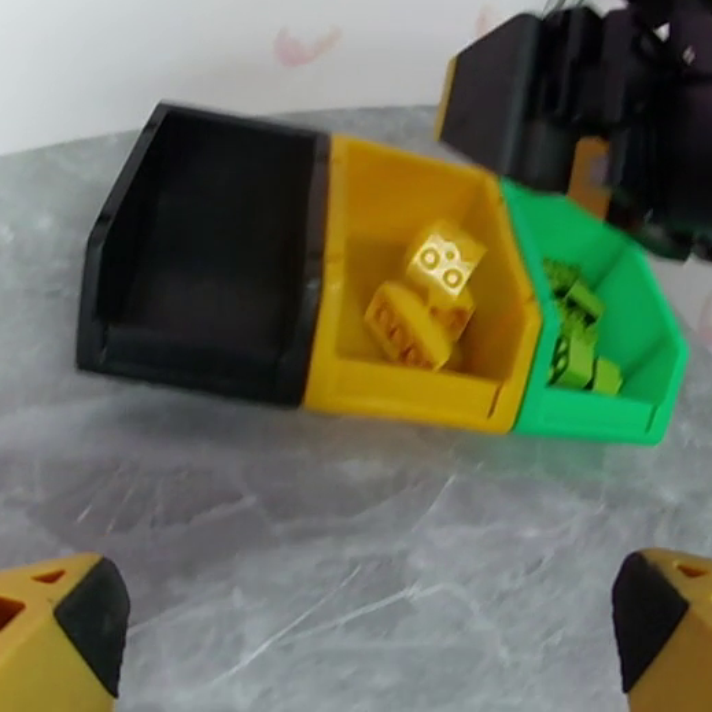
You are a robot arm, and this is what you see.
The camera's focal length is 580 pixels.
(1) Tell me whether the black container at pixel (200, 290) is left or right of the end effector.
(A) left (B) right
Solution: (A)
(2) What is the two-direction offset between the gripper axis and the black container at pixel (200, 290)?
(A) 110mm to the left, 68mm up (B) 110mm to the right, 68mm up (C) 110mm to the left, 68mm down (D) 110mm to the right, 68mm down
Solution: (C)
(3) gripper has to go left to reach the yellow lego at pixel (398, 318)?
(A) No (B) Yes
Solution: (A)
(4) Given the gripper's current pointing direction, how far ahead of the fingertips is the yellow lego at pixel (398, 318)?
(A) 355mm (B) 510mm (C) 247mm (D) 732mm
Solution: (C)
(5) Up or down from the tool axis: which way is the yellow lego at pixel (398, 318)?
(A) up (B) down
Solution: (B)
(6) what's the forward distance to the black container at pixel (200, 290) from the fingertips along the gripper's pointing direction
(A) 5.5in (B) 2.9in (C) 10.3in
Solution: (C)
